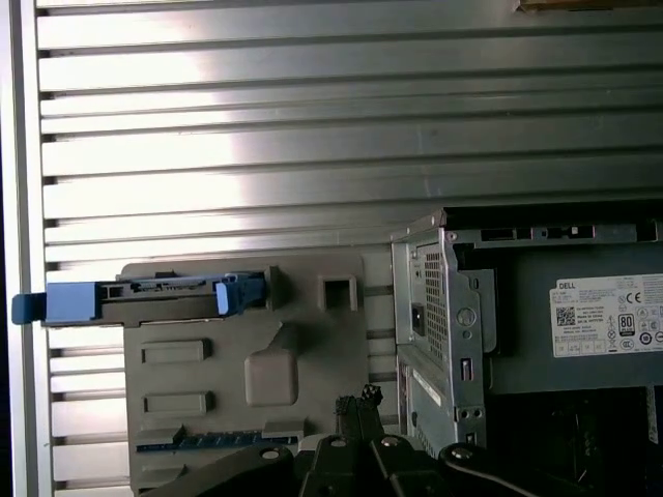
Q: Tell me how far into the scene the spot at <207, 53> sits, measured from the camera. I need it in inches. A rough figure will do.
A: approx. 15 inches
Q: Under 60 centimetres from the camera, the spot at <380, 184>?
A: yes
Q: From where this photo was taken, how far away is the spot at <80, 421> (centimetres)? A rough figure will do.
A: approx. 37 centimetres
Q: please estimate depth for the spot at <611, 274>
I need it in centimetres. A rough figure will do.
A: approx. 22 centimetres
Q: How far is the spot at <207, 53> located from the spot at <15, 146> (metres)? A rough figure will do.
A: approx. 0.20 metres
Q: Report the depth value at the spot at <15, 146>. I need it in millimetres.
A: approx. 375 millimetres
